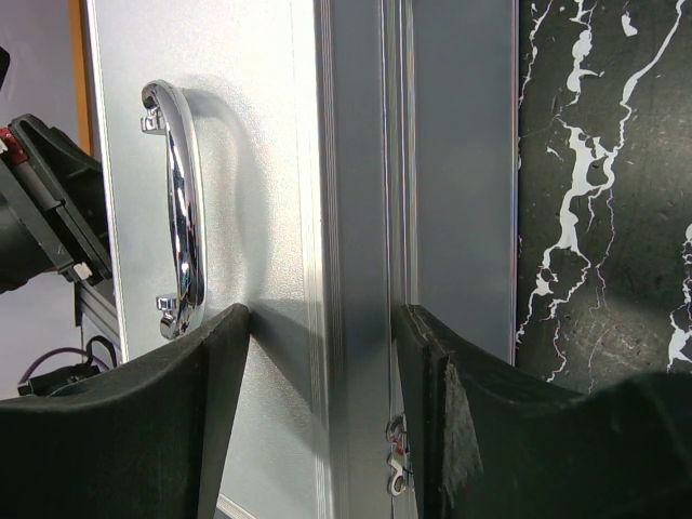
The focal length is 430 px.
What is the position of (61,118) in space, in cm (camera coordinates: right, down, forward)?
(-42.3, -21.5, 62.3)

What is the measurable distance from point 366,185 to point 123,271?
150mm

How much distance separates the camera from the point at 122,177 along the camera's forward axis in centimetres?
20.1

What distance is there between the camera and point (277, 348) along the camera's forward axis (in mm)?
140

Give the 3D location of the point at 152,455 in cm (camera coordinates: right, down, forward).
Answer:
(-3.2, 3.2, 6.9)

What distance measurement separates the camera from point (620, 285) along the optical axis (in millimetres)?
210

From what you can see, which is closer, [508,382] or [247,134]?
[508,382]

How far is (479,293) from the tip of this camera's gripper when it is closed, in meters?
0.085

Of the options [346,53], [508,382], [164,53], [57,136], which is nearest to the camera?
[508,382]

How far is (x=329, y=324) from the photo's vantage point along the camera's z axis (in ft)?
0.404

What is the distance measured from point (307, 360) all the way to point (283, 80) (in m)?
0.083

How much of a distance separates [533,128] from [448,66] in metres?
0.092

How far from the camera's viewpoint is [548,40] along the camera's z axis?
218 mm

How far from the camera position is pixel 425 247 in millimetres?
156

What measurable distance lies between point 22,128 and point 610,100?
1.018ft

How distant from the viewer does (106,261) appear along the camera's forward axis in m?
0.248

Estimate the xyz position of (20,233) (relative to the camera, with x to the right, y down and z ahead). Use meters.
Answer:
(-0.188, -0.018, 0.242)

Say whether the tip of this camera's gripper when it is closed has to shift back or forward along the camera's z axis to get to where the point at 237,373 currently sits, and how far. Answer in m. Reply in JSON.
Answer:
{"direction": "back", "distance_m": 0.021}

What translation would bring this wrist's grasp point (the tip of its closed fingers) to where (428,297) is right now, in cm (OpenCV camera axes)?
(3.9, -0.4, 1.2)

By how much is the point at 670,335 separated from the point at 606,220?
0.202 feet

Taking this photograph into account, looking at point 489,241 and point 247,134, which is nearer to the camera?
point 247,134

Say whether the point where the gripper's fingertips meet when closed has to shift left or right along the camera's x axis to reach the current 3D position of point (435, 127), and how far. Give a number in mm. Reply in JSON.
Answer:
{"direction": "right", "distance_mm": 40}

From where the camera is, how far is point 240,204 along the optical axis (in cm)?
14.3

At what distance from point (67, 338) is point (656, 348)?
87.6 centimetres

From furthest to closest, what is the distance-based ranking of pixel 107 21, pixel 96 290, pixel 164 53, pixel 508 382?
pixel 96 290
pixel 107 21
pixel 164 53
pixel 508 382

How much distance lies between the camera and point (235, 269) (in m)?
0.150

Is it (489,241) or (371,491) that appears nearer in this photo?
(371,491)
